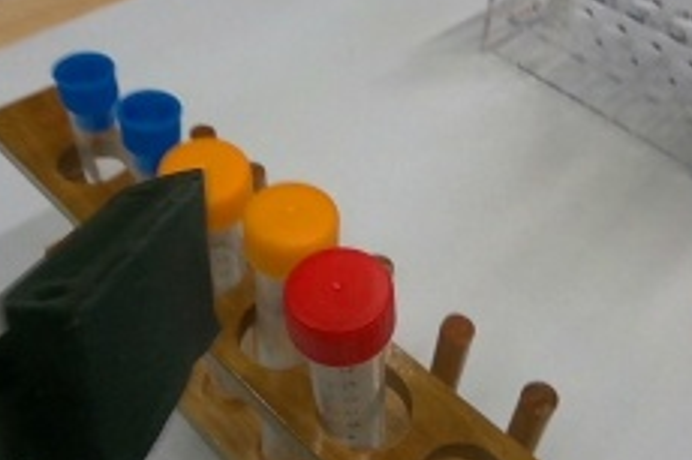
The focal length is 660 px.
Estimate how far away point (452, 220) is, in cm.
31.2
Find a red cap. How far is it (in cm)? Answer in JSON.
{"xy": [341, 296], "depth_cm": 12.3}
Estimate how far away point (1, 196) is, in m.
0.31
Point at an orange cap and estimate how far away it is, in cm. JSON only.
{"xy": [290, 211], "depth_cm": 14.2}
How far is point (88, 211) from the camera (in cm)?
19.2
